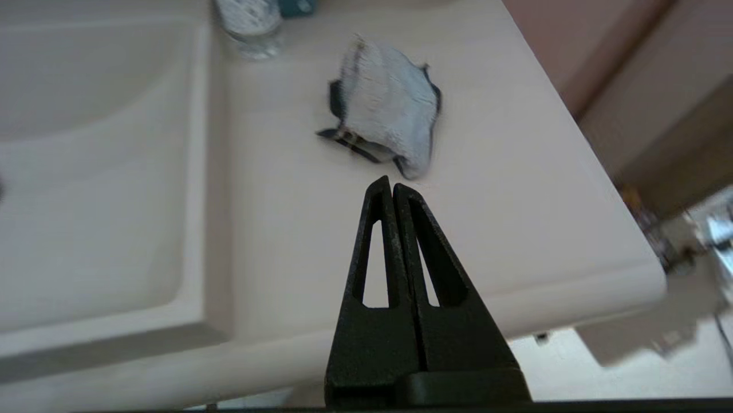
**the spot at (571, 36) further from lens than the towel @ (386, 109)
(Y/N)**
Y

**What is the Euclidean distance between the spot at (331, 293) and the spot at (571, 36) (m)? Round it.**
0.62 m

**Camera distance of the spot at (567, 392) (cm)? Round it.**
100 cm

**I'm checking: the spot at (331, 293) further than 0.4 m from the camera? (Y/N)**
N

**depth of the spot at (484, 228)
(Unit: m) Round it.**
0.34 m

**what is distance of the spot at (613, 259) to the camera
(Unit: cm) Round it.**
33 cm

